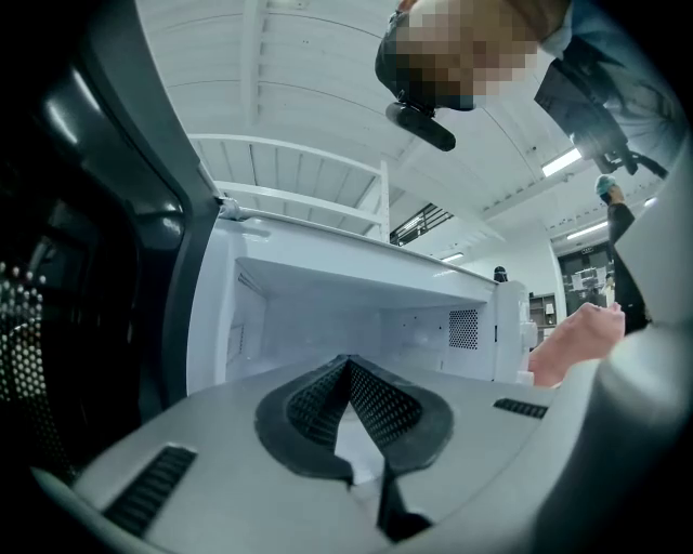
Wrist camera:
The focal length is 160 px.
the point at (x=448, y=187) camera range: 216 cm.
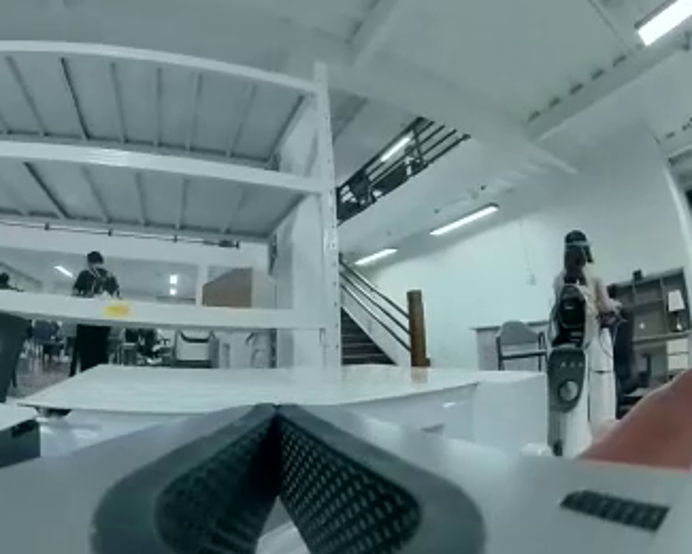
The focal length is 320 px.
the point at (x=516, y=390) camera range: 28 cm.
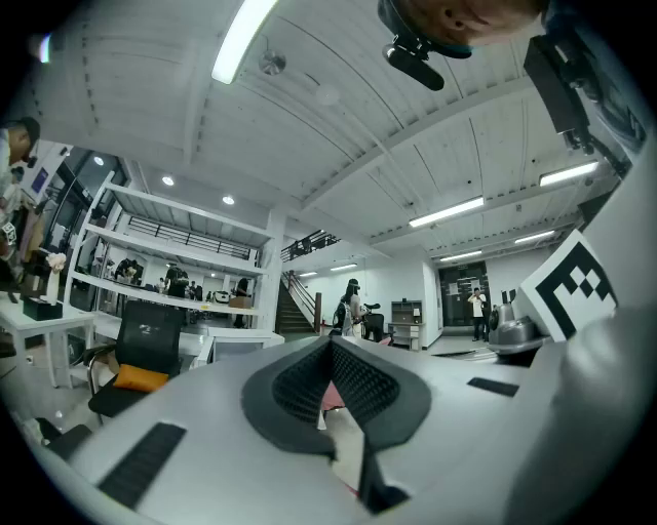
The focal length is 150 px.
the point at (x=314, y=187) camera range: 230 cm.
